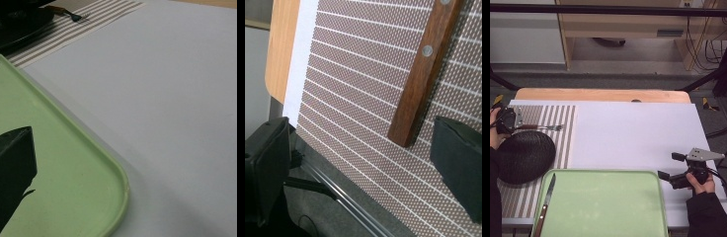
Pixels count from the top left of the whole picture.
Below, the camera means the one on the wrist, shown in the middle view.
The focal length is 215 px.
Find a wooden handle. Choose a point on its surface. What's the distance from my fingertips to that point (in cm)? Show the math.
Where the fingertips would meet: at (357, 132), depth ≈ 11.4 cm
Wooden handle: at (425, 69), depth ≈ 12.3 cm
Forward = object depth − fingertip depth = 12.3 − 11.4 = 0.9 cm
Right of the fingertips ≈ 4.0 cm
Down from the fingertips ≈ -3.6 cm
Distance = √(forward² + right² + down²) = √(0.9² + 4.0² + (-3.6)²) = 5.5 cm
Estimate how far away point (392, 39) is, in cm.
14.9
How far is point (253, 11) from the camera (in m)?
1.438
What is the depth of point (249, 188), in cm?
6.8
